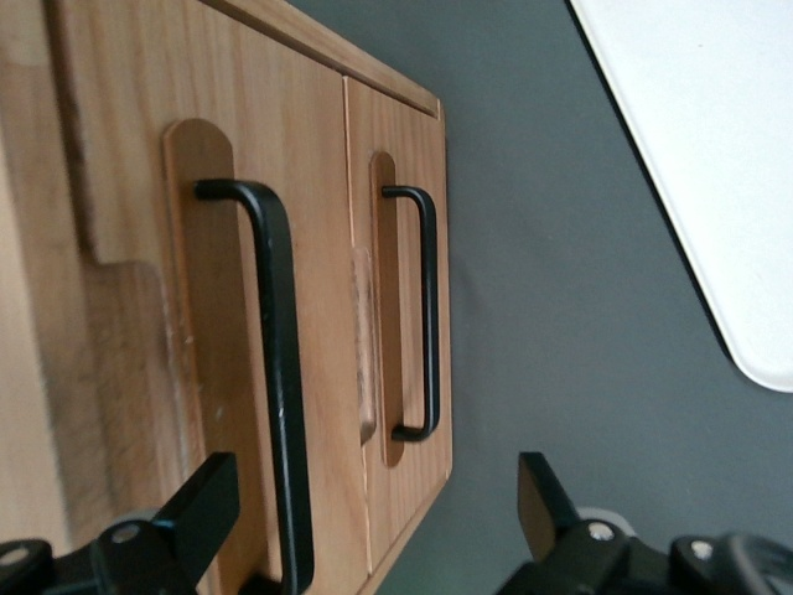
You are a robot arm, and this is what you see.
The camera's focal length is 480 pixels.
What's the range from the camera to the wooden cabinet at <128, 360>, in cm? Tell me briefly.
I'd say 14.5cm.
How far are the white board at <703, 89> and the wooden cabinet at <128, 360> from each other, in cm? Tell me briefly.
The distance is about 38.4cm.
